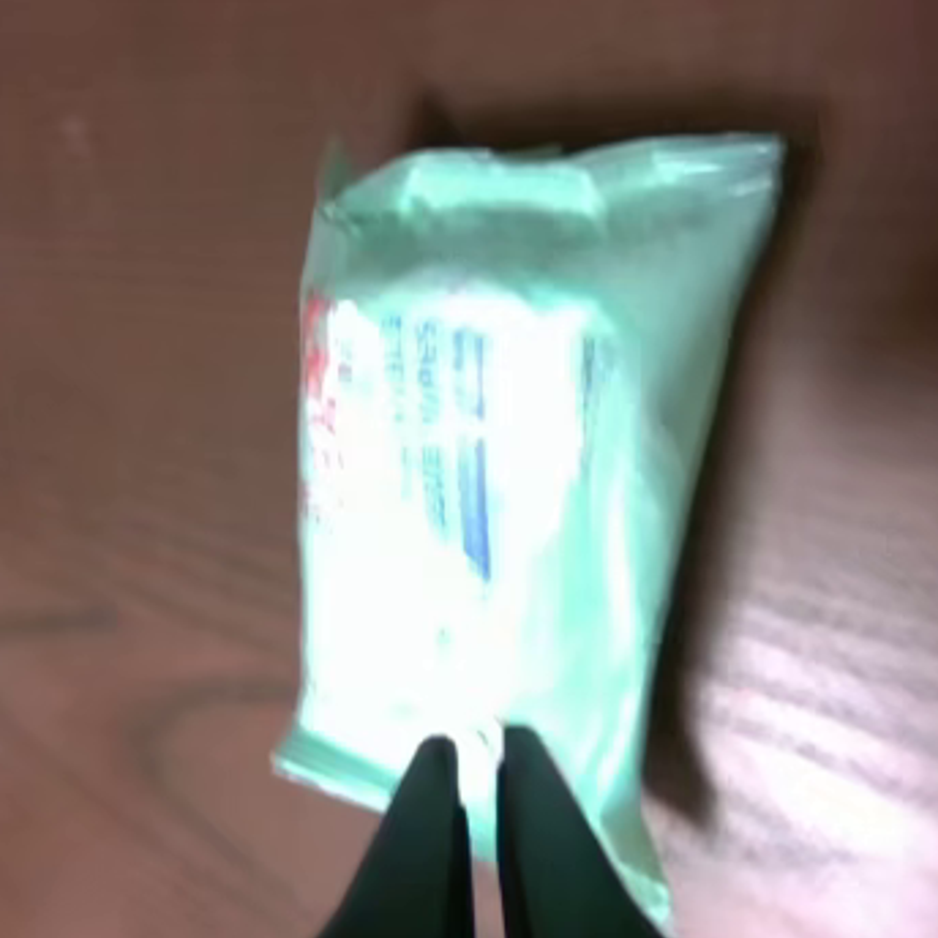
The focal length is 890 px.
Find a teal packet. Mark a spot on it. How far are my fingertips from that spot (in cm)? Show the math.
Where the fingertips would meet: at (456, 801), depth ~ 9.5 cm
Teal packet: at (524, 279), depth ~ 12.2 cm
Forward = object depth - fingertip depth = 12.2 - 9.5 = 2.7 cm
Right of the fingertips ~ 0.9 cm
Down from the fingertips ~ -6.2 cm
Distance = sqrt(forward**2 + right**2 + down**2) = sqrt(2.7**2 + 0.9**2 + (-6.2)**2) = 6.8 cm
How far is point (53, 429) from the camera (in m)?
0.24
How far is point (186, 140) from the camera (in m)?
0.19
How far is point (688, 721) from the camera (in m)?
0.16
